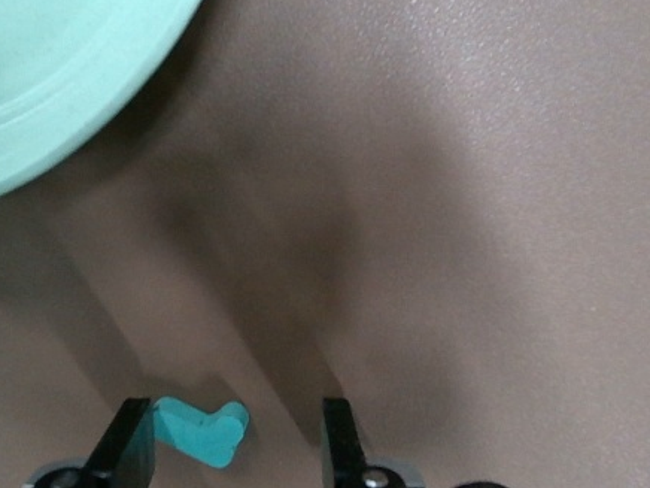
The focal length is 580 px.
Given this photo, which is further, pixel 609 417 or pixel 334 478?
pixel 609 417

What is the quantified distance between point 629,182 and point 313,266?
0.256 ft

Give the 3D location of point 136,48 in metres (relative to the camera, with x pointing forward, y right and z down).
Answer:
(0.113, -0.039, -0.040)

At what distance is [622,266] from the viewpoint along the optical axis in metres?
0.15

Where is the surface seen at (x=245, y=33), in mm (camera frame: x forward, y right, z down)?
(134, -19, -50)

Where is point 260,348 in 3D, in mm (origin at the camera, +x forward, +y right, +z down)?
(156, -18, 28)

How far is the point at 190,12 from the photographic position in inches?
4.20

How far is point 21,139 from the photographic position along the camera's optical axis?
12.2 cm

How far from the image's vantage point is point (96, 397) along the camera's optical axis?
161 millimetres

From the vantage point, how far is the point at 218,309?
15.3cm

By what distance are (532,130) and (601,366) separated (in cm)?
6.4

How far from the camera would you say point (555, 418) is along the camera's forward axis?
15.9 cm

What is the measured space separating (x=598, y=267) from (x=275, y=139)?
8.5 centimetres

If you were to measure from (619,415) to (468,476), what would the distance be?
0.138 ft

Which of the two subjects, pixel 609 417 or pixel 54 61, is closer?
pixel 54 61

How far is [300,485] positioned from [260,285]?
6.1 cm

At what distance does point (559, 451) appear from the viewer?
16.2 centimetres

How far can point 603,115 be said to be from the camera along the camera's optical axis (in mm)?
138

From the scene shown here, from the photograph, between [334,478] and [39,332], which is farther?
[39,332]

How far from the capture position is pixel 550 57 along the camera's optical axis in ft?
0.44

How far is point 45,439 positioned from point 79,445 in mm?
11
